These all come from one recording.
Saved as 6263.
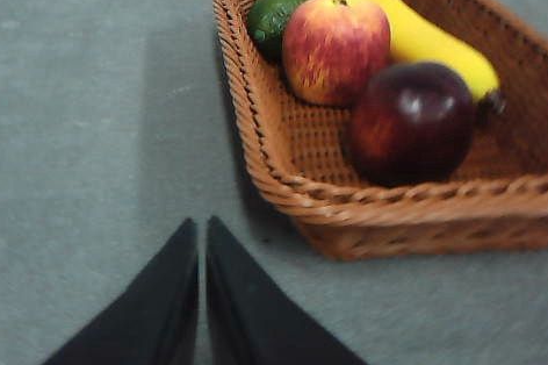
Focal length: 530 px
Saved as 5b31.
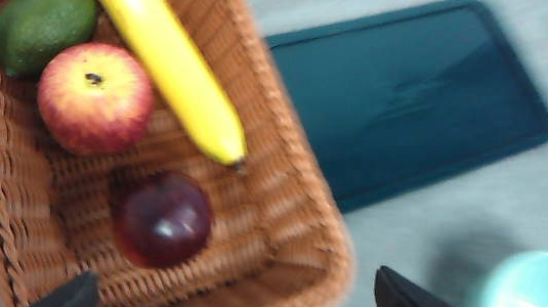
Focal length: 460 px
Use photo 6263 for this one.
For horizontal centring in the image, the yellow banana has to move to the left.
